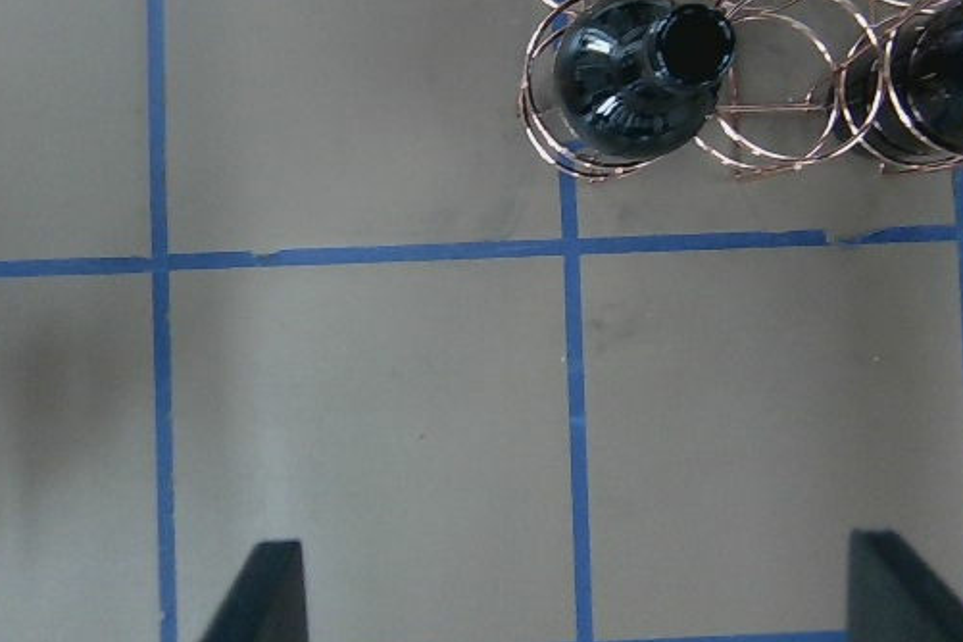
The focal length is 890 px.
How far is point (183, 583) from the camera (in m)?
0.524
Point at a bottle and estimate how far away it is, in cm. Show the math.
Location: (617, 87)
Edge pixels: (559, 48), (716, 100)
Size in pixels = √((716 − 559)² + (100 − 48)²) = 165 px
Real size ≈ 6.9 cm
Depth = focal length × real size / size in pixels = 890 × 6.9 / 165 = 37.2 cm
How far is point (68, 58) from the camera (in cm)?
53.1
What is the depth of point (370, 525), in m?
0.526
